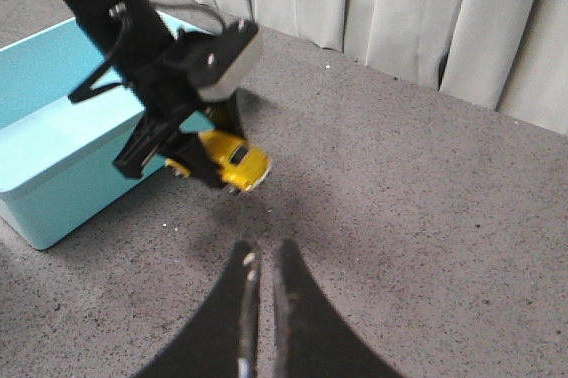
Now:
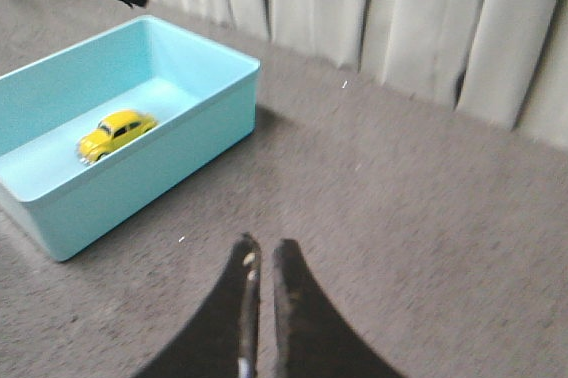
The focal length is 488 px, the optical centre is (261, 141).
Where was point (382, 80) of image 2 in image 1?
[365, 62]
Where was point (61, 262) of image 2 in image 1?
[42, 250]
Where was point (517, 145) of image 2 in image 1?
[498, 126]
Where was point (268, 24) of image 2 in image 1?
[250, 5]
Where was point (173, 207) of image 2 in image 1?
[156, 193]
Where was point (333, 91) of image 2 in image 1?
[316, 74]
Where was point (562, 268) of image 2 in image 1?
[542, 247]
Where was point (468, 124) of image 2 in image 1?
[450, 106]
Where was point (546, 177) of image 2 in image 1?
[526, 158]
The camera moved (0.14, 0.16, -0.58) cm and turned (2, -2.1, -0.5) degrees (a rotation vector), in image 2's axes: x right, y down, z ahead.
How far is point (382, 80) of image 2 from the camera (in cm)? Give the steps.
In image 1: (365, 62)
Lens distortion: small
Corrected for the turn = (365, 62) rotated by (-2, 2.1, 0.5) degrees = (384, 80)
Parallax in x = 384 - 382 = 2 px, too small to triangulate
Depth by eye: about 75.2 cm
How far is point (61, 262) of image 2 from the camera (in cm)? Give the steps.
In image 1: (42, 250)
Lens distortion: small
Corrected for the turn = (42, 250) rotated by (-2, 2.1, 0.5) degrees = (60, 264)
Parallax in y = 264 - 262 = 2 px, too small to triangulate
Depth by eye: about 51.2 cm
